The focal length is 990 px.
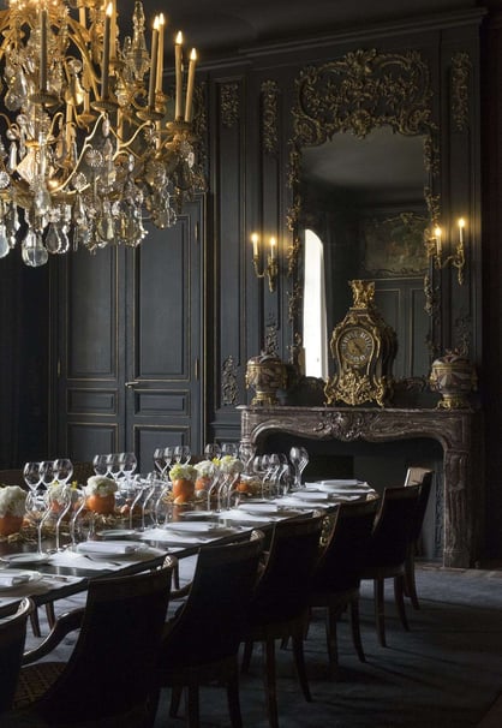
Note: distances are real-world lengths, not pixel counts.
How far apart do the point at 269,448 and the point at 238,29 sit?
3526 millimetres

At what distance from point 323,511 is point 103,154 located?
2084 mm

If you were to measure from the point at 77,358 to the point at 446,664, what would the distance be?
5.41 metres

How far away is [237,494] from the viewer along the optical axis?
5.09 metres

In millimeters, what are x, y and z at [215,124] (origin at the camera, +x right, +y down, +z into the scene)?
(-308, -2083, 8617)

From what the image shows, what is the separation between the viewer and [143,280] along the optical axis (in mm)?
8945

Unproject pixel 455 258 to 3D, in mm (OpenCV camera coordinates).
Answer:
(1559, -800, 7543)

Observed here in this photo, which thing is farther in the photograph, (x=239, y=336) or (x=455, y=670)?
(x=239, y=336)

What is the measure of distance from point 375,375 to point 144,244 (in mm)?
2586

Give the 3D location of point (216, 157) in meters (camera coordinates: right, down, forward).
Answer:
(-0.30, -1.79, 8.63)

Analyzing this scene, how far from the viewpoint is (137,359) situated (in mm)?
8930

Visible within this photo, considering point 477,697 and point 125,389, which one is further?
point 125,389

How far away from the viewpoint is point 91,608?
2.64 m

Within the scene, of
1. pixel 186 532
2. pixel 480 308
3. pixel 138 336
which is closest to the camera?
pixel 186 532

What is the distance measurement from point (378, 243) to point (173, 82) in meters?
2.53

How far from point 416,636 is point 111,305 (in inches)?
191

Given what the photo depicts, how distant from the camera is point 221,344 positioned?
28.1 ft

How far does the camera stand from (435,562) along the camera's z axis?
24.5 ft

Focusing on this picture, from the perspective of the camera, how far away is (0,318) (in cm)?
876

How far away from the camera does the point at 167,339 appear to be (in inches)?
347

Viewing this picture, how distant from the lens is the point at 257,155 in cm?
840

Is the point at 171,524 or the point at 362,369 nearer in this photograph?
the point at 171,524

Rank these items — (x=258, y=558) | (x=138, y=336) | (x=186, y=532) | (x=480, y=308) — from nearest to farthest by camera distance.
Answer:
(x=258, y=558)
(x=186, y=532)
(x=480, y=308)
(x=138, y=336)
